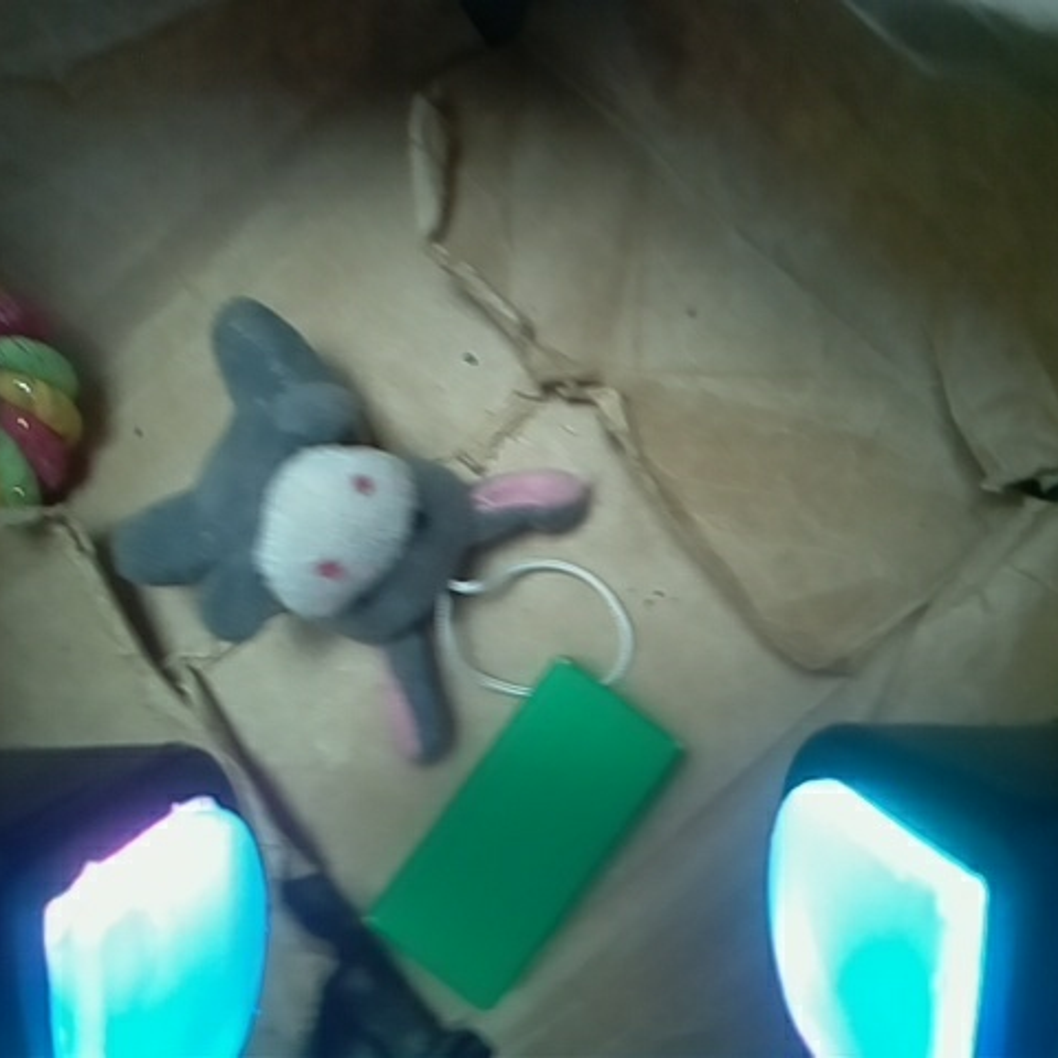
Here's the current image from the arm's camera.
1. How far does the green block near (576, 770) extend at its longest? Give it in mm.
I'd guess 61 millimetres.
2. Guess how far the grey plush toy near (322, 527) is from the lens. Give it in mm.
Roughly 120 millimetres.
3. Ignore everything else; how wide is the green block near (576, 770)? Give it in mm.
Around 29 millimetres across.
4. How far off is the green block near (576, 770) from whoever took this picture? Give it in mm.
I'd say 133 millimetres.
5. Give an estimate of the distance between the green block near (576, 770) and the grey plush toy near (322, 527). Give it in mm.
My estimate is 64 millimetres.
